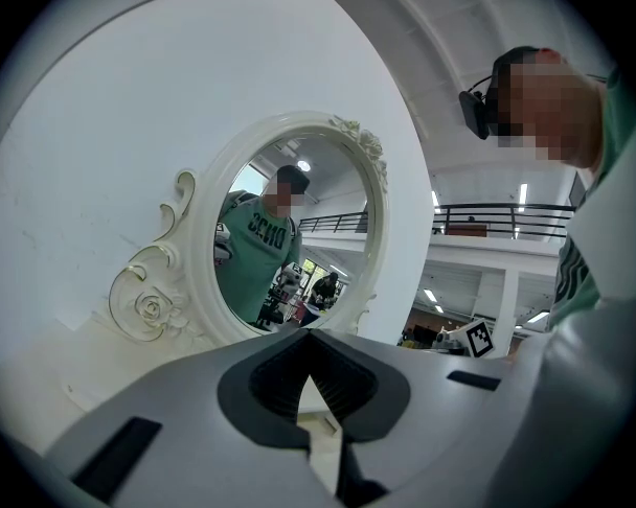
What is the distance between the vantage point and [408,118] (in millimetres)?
699

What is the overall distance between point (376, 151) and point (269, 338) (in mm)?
541

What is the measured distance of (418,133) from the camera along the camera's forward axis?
10.162 feet

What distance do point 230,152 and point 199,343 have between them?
0.363 meters

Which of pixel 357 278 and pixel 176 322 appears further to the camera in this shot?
pixel 357 278

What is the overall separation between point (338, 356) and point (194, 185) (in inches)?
11.64

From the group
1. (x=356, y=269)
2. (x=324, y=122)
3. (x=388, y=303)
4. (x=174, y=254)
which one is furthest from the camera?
(x=388, y=303)

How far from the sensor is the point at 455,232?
2.426m

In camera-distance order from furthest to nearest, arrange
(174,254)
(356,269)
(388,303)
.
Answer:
(388,303), (356,269), (174,254)

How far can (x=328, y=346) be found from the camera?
3.16 inches

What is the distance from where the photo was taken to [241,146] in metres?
0.233

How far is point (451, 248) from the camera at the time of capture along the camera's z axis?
89.62 inches

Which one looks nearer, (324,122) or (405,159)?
(324,122)

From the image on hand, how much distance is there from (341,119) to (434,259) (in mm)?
3002

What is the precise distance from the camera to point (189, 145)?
0.188 metres

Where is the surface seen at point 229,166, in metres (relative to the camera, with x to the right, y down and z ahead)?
(-0.152, -0.151, 0.229)

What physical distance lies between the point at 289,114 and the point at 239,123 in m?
0.117

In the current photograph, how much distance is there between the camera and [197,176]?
20.2cm

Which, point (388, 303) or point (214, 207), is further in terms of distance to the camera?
point (388, 303)

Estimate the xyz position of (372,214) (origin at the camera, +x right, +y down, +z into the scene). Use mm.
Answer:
(186, -132, 510)

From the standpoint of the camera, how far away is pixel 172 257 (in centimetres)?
19.8

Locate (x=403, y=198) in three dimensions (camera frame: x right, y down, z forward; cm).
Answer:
(37.4, -24.3, 62.3)

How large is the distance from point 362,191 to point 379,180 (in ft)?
0.223
